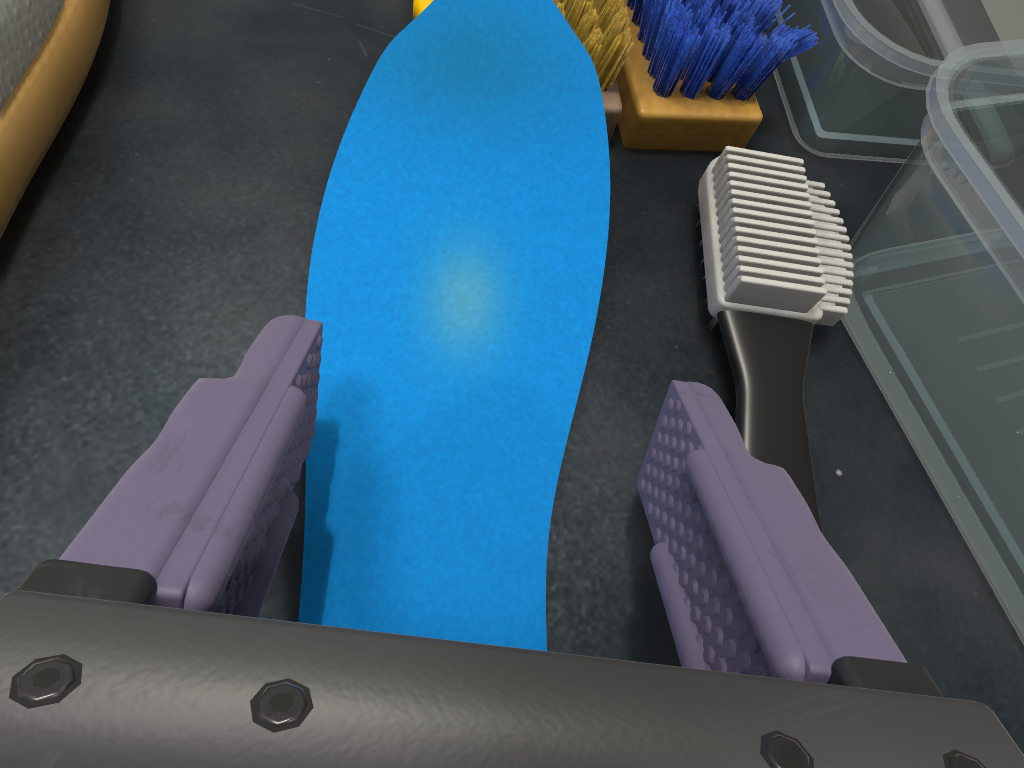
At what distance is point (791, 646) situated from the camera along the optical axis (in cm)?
8.9

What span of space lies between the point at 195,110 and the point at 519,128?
0.323 feet

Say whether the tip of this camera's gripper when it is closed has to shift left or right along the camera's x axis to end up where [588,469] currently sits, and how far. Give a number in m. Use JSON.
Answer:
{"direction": "right", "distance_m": 0.024}

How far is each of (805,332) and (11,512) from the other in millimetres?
198

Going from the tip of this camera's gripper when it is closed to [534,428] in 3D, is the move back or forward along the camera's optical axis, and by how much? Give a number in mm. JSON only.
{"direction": "forward", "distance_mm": 27}

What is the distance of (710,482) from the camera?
119 mm

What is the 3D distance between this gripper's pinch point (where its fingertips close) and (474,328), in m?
0.041

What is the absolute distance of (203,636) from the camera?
6.1 cm

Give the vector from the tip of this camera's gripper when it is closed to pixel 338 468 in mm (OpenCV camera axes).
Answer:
(-36, 15, 14)

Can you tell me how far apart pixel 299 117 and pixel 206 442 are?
150 mm

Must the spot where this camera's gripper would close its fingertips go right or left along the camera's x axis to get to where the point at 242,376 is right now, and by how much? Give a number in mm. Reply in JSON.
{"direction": "left", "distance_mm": 40}

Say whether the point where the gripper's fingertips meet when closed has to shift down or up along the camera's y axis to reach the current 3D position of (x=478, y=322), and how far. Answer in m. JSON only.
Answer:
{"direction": "up", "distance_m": 0.021}

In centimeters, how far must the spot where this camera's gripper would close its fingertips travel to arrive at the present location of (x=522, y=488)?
3.0

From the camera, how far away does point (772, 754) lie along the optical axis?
2.41 inches

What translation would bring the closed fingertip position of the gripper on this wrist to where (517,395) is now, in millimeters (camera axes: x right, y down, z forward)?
(6, -2, 31)

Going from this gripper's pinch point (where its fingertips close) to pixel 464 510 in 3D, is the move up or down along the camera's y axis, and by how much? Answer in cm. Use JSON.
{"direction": "down", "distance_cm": 2.5}

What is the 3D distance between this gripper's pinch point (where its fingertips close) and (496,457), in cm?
2.6

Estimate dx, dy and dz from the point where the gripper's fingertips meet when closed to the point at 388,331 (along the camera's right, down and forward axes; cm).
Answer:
(-2.8, -1.9, 3.2)

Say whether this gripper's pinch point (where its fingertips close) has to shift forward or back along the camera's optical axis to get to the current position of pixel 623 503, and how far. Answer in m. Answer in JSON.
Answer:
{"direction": "forward", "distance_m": 0.027}

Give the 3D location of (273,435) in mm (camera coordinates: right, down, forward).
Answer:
(-36, 8, 106)
